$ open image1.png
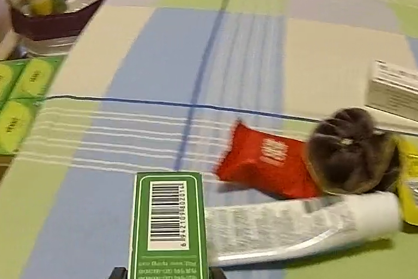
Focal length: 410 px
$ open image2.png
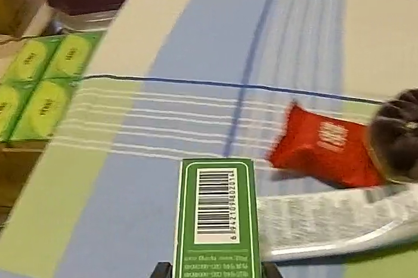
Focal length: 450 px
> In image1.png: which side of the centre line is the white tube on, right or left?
right
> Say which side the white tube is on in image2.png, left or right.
right
